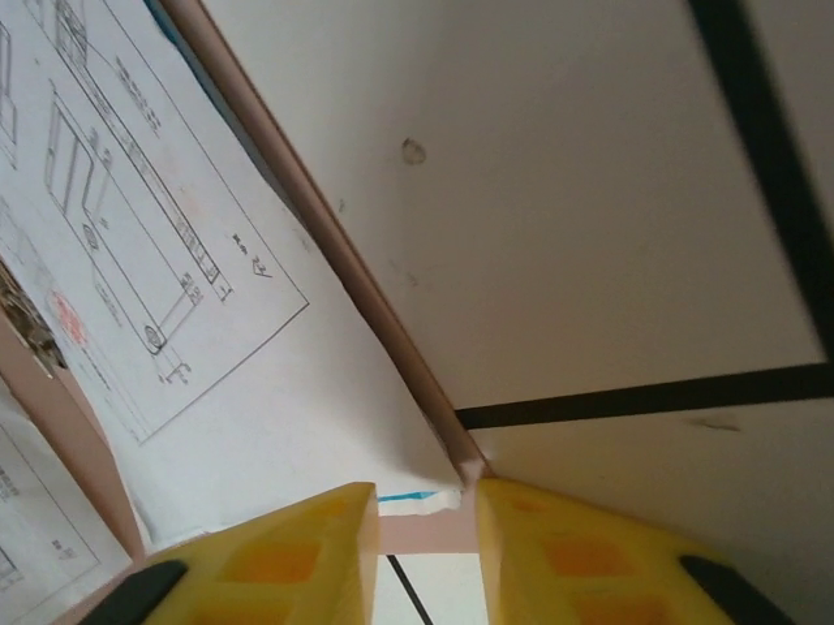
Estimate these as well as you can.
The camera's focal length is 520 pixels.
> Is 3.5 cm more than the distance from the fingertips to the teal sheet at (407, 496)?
Yes
